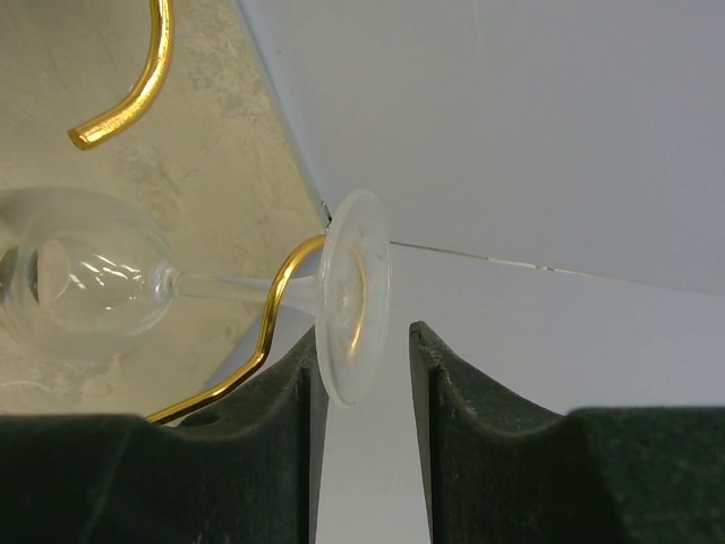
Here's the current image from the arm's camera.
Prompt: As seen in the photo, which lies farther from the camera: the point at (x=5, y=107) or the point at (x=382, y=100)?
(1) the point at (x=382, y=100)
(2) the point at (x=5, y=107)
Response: 1

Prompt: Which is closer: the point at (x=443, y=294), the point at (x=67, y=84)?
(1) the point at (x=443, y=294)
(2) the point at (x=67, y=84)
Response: 2

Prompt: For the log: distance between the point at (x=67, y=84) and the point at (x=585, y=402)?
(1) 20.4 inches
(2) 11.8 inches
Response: 1

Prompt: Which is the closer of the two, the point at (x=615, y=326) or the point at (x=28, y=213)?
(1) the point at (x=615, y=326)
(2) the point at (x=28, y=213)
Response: 2

